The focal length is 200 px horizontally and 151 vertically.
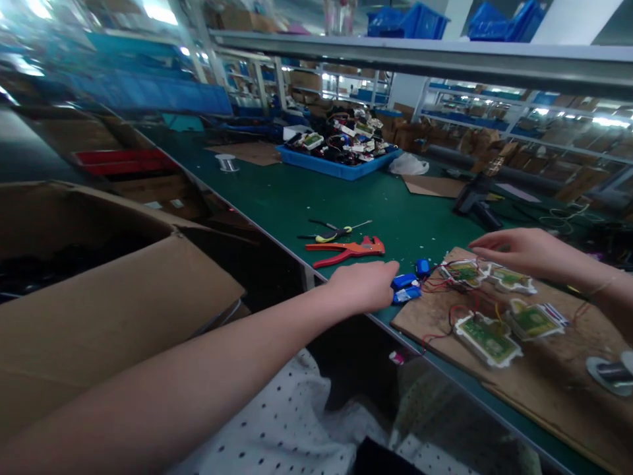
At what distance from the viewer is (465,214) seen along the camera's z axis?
58.5cm

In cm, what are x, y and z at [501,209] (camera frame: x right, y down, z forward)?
(72.7, -15.1, 65.0)

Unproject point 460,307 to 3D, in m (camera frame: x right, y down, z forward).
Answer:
(0.244, 0.162, 0.295)

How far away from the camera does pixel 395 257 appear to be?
44.7cm

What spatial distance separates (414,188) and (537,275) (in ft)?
2.325

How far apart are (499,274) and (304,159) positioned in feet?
2.836

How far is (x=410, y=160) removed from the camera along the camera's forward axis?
35.07 inches

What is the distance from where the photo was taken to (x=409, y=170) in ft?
2.942

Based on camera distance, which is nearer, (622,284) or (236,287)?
(622,284)

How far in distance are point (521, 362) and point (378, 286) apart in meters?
0.270

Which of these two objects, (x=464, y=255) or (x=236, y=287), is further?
(x=236, y=287)

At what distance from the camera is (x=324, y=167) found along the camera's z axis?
84.8 cm

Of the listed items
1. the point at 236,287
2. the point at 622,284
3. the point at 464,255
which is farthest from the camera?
the point at 236,287

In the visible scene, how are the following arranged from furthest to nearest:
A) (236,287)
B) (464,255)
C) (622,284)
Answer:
(236,287), (464,255), (622,284)

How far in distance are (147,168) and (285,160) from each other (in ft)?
3.568

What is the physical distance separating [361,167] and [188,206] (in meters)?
1.571

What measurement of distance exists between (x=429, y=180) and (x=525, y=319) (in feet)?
2.805

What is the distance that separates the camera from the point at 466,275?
346 mm

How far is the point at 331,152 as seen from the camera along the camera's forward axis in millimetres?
826

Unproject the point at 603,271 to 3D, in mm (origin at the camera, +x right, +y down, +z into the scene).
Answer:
(289, 46, 133)

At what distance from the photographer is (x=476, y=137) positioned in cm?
356.5

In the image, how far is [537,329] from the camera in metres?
0.244
